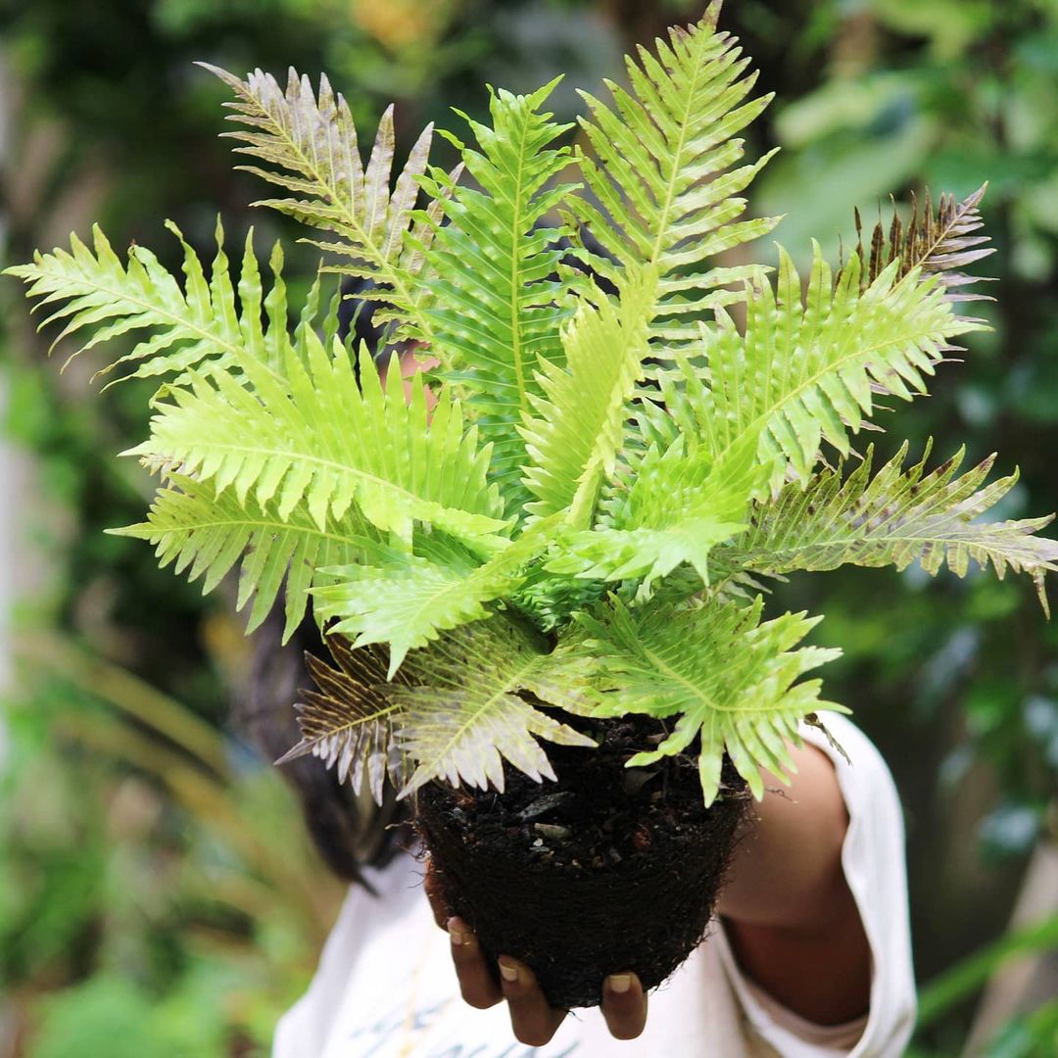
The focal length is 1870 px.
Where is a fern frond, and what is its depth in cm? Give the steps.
Position in the image: (501, 272)
Edges: (510, 94), (510, 506)
Span in pixels = 506 - 94 = 412 px
Physical span ≈ 15.3 cm
Depth = focal length · physical span / span in pixels = 1870 · 15.3 / 412 = 69.4 cm
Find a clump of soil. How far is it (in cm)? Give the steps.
Position in the image: (589, 859)
Edges: (439, 885), (735, 834)
Span in pixels = √((735 - 439)² + (885 - 834)²) = 300 px
Physical span ≈ 10.9 cm
Depth = focal length · physical span / span in pixels = 1870 · 10.9 / 300 = 67.9 cm
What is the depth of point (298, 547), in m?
0.67
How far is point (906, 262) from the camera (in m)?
0.67
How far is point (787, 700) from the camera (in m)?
0.61
